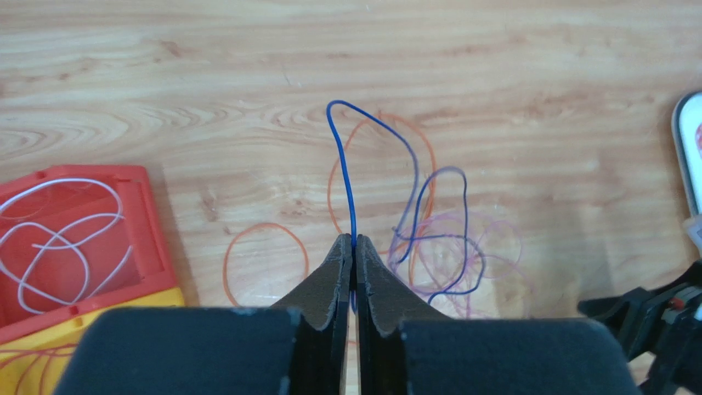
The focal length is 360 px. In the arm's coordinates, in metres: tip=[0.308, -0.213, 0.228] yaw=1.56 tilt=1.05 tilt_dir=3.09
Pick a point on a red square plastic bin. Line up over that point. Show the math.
Red square plastic bin: pixel (62, 203)
Where the gripper would land: (340, 255)
Error right in the picture ≈ -0.277 m
Error up in the picture ≈ 0.047 m
Picture right, in the arm's axes = (cos(yaw), sin(yaw)) = (cos(1.56), sin(1.56)) = (0.011, 1.000)
Picture up, in the arm's axes = (-sin(yaw), cos(yaw)) = (-1.000, 0.011)
Move = error right · picture right + error up · picture up = -0.277 · (0.011, 1.000) + 0.047 · (-1.000, 0.011) = (-0.050, -0.276) m
New position = tip + move = (0.308, -0.213) + (-0.050, -0.276) = (0.258, -0.489) m
Distance to move = √((-0.050)² + (-0.276)²) = 0.280 m
Lined up before the move (within 0.02 m)? 0.280 ≥ 0.02, so no
